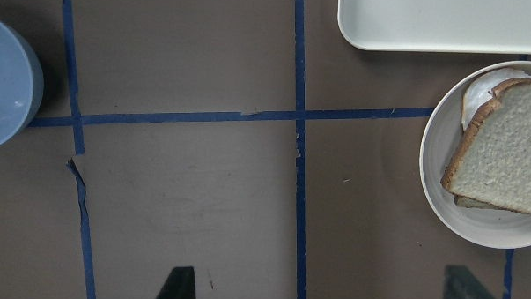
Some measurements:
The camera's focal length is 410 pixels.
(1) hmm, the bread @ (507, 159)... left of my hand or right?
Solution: Right
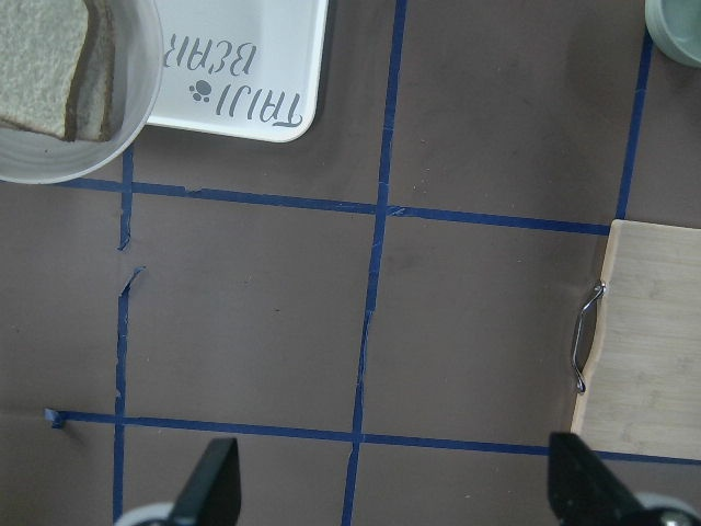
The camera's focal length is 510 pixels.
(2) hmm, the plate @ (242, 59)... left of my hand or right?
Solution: Left
